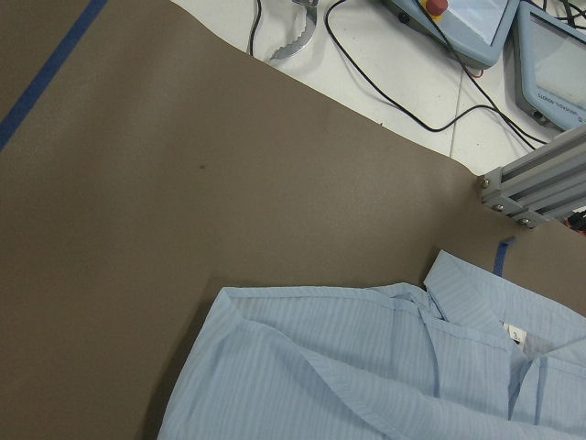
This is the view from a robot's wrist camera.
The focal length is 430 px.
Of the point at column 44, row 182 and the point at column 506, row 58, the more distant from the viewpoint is the point at column 506, row 58.
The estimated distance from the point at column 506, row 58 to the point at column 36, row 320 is 744 millimeters.
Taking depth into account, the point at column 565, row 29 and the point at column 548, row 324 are 597 millimeters apart.
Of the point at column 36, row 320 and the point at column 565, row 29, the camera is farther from the point at column 565, row 29.
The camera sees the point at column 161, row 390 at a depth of 256 millimeters.
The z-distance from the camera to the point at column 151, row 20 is 336 millimeters.
